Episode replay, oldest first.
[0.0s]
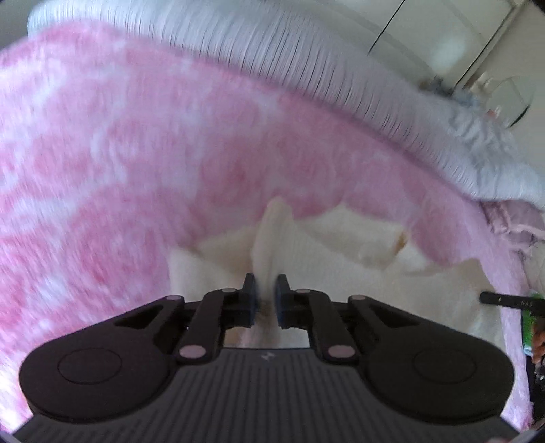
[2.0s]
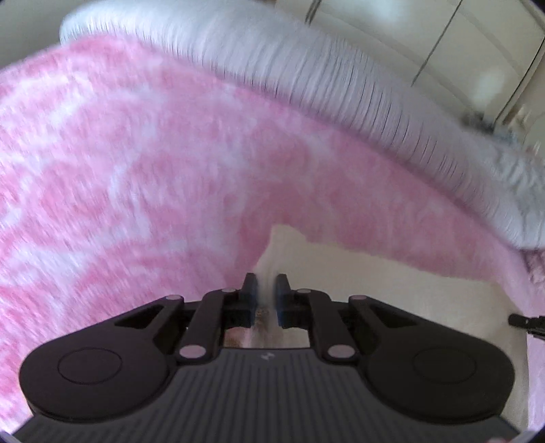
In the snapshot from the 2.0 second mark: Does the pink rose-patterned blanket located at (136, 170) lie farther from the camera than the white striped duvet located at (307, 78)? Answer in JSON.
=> {"result": false}
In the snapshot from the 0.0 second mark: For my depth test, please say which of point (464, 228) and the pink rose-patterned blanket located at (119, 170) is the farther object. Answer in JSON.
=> {"result": "point (464, 228)"}
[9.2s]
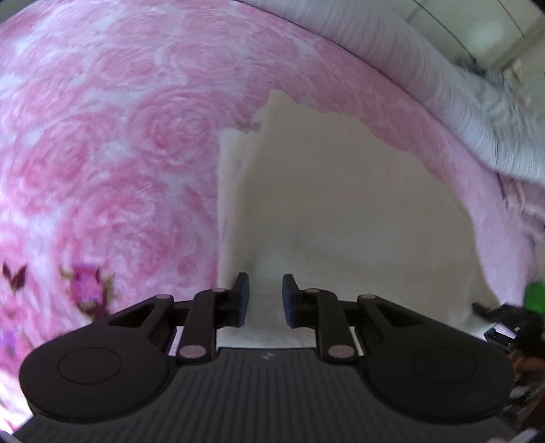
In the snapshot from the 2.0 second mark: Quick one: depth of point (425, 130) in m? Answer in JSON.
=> {"result_m": 0.417}
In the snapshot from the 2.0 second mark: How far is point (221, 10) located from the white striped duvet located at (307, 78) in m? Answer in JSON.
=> {"result_m": 0.244}
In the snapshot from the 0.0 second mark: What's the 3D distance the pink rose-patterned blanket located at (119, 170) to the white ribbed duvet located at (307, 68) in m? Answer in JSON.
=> {"result_m": 0.413}
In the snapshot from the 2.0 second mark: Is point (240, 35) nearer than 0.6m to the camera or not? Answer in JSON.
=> {"result": true}
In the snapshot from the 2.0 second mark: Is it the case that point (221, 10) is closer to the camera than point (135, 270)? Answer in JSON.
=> {"result": false}
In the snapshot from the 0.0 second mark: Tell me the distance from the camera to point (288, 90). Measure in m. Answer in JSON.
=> {"result_m": 0.486}
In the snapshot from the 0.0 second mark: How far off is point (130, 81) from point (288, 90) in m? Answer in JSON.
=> {"result_m": 0.314}
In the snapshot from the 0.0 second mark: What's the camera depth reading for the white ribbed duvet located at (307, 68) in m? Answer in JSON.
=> {"result_m": 0.455}
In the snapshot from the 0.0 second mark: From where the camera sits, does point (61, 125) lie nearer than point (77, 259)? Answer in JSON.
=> {"result": false}
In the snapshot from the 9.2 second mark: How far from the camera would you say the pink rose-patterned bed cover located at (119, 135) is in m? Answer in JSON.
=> {"result_m": 0.209}
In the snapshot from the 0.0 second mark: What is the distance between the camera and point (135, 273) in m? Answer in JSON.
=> {"result_m": 0.183}
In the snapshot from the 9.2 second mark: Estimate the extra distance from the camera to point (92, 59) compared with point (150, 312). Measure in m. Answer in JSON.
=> {"result_m": 0.142}
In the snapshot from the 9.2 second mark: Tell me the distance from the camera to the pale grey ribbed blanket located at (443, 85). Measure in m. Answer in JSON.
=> {"result_m": 0.481}
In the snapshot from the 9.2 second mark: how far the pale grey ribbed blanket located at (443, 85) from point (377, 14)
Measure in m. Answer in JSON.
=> {"result_m": 0.247}
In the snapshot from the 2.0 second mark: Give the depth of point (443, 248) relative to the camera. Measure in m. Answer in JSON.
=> {"result_m": 0.350}
